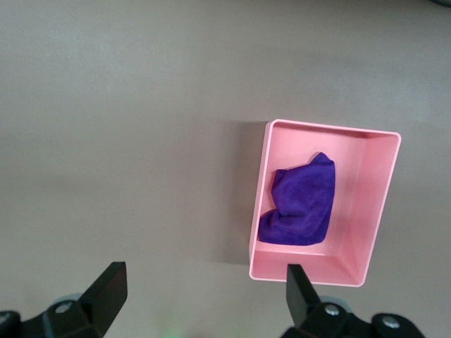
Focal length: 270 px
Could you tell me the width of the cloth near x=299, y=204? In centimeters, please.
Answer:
Approximately 13.8 centimeters.
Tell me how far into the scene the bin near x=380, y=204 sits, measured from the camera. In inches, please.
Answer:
Approximately 20.6 inches.
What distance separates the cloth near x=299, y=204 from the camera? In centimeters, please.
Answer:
Approximately 58.6 centimeters.
